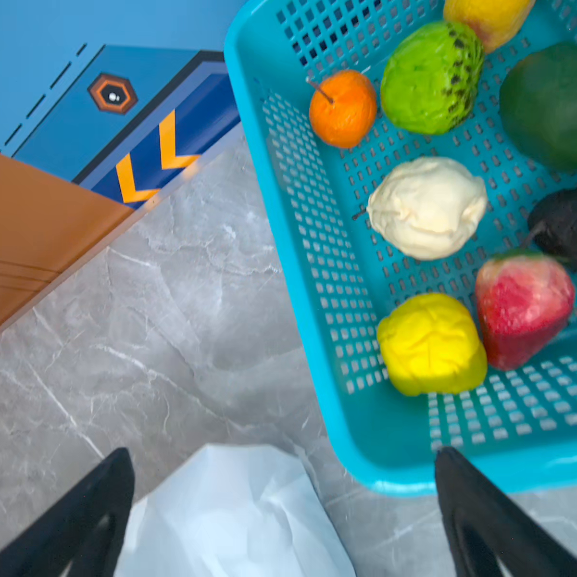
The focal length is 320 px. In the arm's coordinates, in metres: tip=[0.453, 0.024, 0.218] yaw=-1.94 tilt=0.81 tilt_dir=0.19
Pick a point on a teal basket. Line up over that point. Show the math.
Teal basket: at (382, 464)
Spot straight below the gripper: (385, 395)
Gap right in the picture ~ 0.007 m
Gap up in the picture ~ -0.026 m
Picture right, in the arm's axes = (cos(yaw), sin(yaw)) = (cos(-1.94), sin(-1.94)) = (-0.361, -0.933)
Picture up, in the arm's axes = (-sin(yaw), cos(yaw)) = (0.933, -0.361)
Move = gap right * picture right + gap up * picture up = 0.007 * (-0.361, -0.933) + (-0.026) * (0.933, -0.361) = (-0.027, 0.003) m
Target = tip + move = (0.453, 0.024) + (-0.027, 0.003) = (0.426, 0.027) m
Distance to move = sqrt((-0.027)**2 + 0.003**2) = 0.027 m
Lined up to begin with (within 0.02 m)? 0.027 >= 0.02, so no
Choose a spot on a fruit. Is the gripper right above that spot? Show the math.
Fruit: at (427, 206)
Spot straight below the gripper: (385, 395)
Gap right in the picture ~ 0.037 m
Gap up in the picture ~ 0.117 m
Picture right, in the arm's axes = (cos(yaw), sin(yaw)) = (cos(-1.94), sin(-1.94)) = (-0.361, -0.933)
Picture up, in the arm's axes = (-sin(yaw), cos(yaw)) = (0.933, -0.361)
Move = gap right * picture right + gap up * picture up = 0.037 * (-0.361, -0.933) + 0.117 * (0.933, -0.361) = (0.096, -0.077) m
Target = tip + move = (0.453, 0.024) + (0.096, -0.077) = (0.549, -0.053) m
Distance to move = sqrt(0.096**2 + (-0.077)**2) = 0.123 m
Lined up (within 0.02 m)? 0.123 >= 0.02, so no
